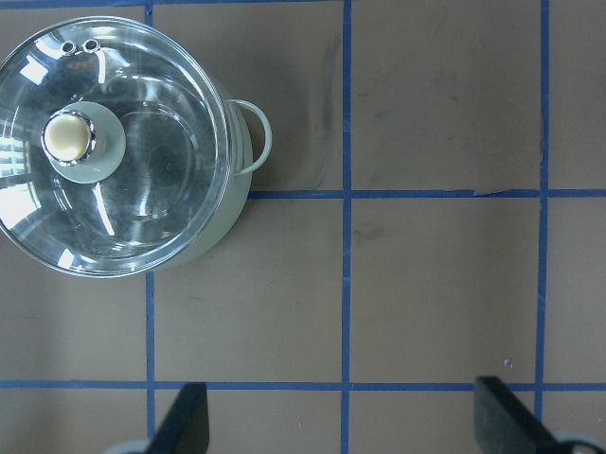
Estimate depth: the point at (543, 266).
=> About 52.6 centimetres.
Which is closer to where the photo was taken from, the point at (420, 241) or the point at (87, 53)?
=> The point at (87, 53).
From the camera, how far is the point at (212, 387)?
=> About 54.5 centimetres.
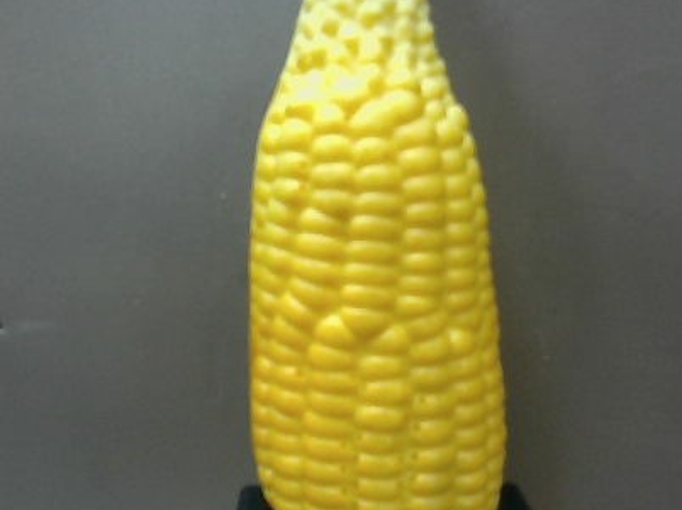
Estimate depth: the point at (579, 434).
=> About 16.4 centimetres.
Which is closer to where the photo was taken from, the point at (411, 14) or the point at (616, 441)?
=> The point at (411, 14).
From the camera, how far is the point at (340, 187)?
=> About 12.0 centimetres.
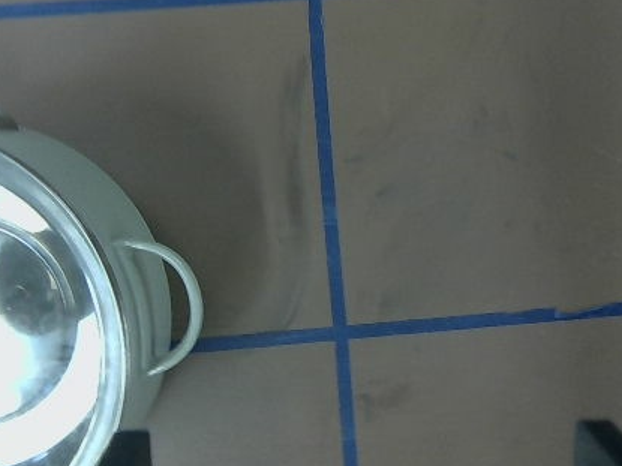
Estimate depth: the point at (275, 390).
=> About 49.1 centimetres.
From the camera, how far is the point at (321, 271)?
=> About 48.4 centimetres.
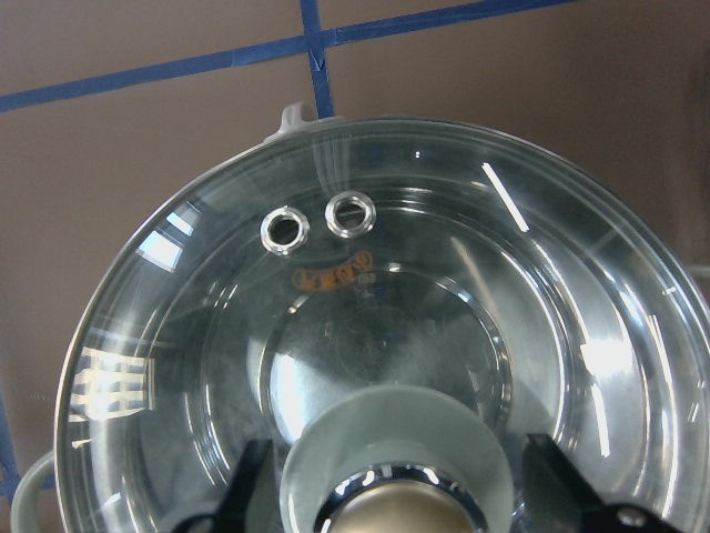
Estimate depth: the point at (277, 210).
=> About 20.0 centimetres.
From the camera, how far is the point at (165, 484)?
=> About 21.1 centimetres.
